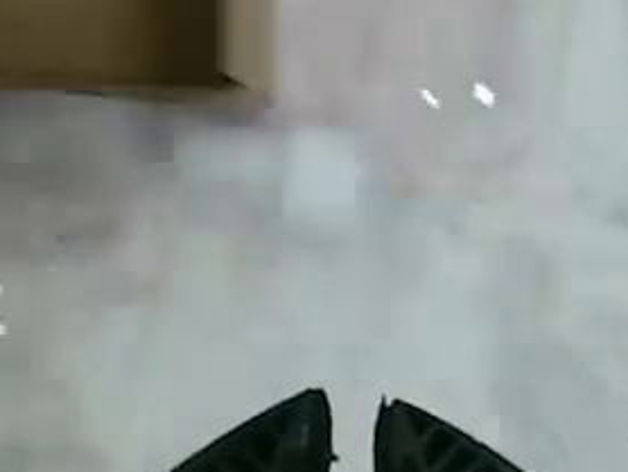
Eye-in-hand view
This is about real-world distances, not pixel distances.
The estimated distance from the point at (186, 23) to the point at (263, 138) is 30 mm.
The point at (199, 326) sits 239 mm from the camera.
The distance from the camera to the point at (242, 35) is 227 mm.
The estimated depth of the point at (385, 98) from the camera is 229 mm.
From the viewpoint of this photo, the point at (263, 138) is 232 mm away.
The z-distance from the camera to the point at (186, 23) is 228 mm.
